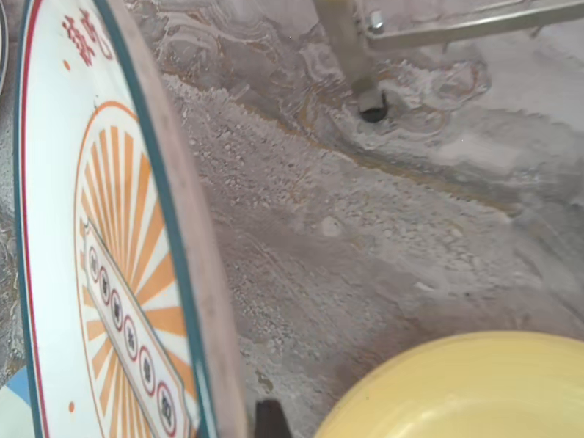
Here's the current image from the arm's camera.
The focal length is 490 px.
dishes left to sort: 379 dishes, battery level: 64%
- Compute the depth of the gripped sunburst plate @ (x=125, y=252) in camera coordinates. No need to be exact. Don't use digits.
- one hundred fifty-one millimetres
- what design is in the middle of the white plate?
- orange sunburst rays
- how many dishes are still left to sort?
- 379 dishes
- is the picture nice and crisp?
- not really, it looks a bit soft and blurry, especially along the near edge of the plate.
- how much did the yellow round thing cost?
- i can't tell its price from a photo.
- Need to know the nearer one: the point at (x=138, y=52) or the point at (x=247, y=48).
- the point at (x=138, y=52)
